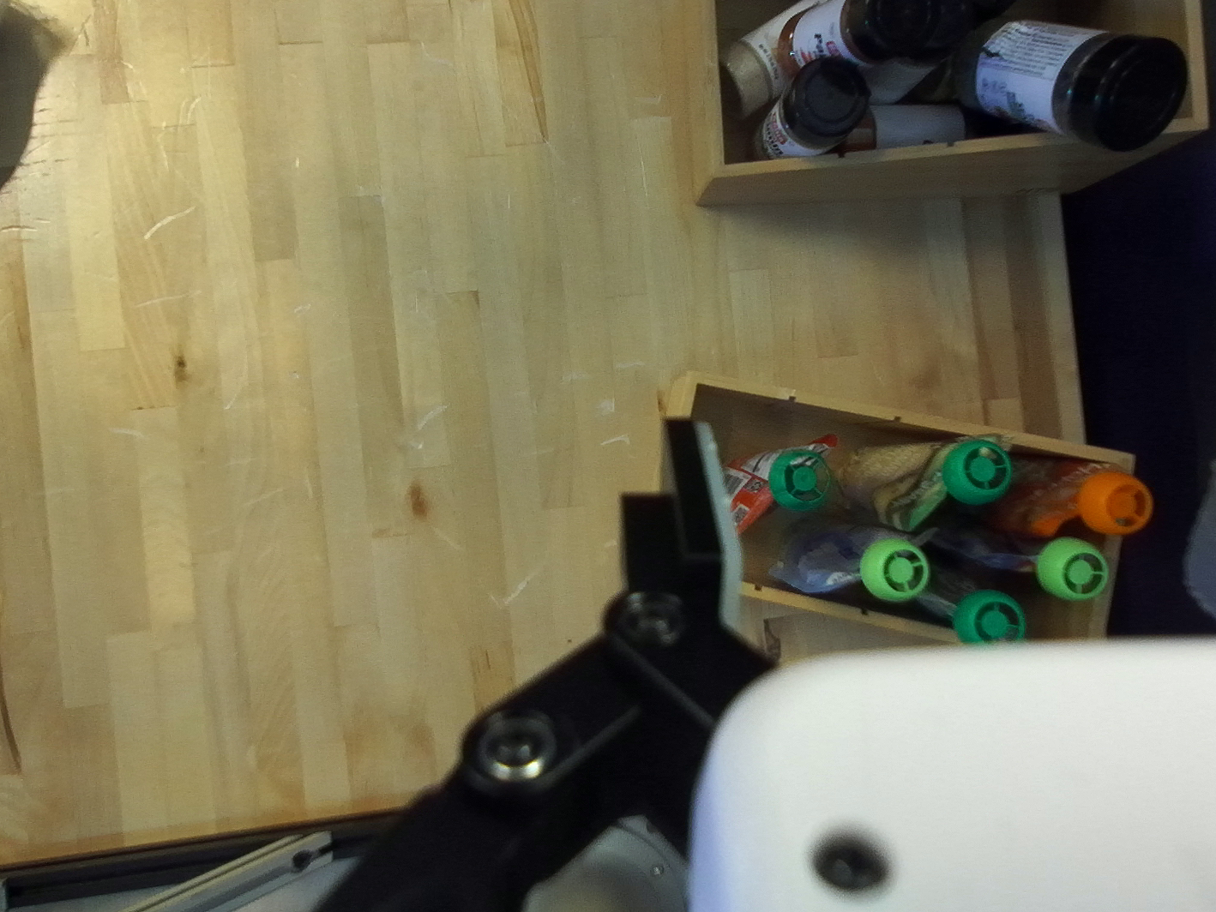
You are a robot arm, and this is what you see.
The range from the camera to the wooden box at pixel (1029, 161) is 21.5 inches.
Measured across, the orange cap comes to 1.4 inches.
